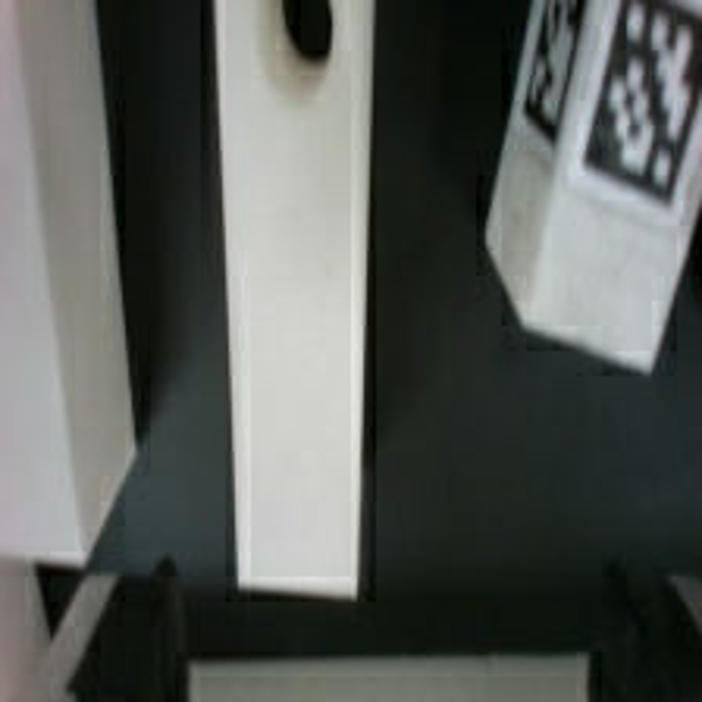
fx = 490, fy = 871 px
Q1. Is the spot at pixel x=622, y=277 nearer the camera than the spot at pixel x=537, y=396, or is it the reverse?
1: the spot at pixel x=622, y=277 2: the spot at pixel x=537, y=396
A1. 1

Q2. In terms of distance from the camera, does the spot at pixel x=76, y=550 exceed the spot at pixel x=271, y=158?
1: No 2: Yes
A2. 2

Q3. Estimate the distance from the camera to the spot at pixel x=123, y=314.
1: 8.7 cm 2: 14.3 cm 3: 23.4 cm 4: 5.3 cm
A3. 2

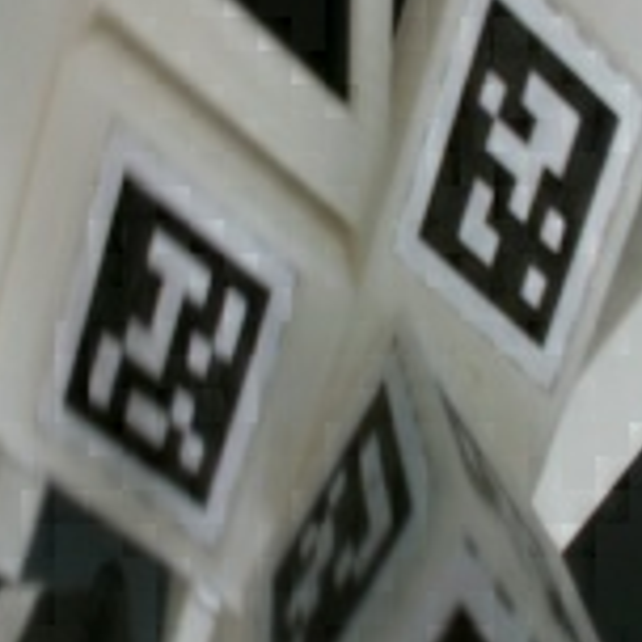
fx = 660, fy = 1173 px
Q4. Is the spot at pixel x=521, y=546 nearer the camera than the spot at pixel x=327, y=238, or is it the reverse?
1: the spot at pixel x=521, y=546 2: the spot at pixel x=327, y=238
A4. 1

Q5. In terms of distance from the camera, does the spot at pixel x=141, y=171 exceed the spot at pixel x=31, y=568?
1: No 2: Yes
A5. 1

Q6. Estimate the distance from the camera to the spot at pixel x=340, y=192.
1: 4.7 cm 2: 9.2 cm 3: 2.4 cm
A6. 2

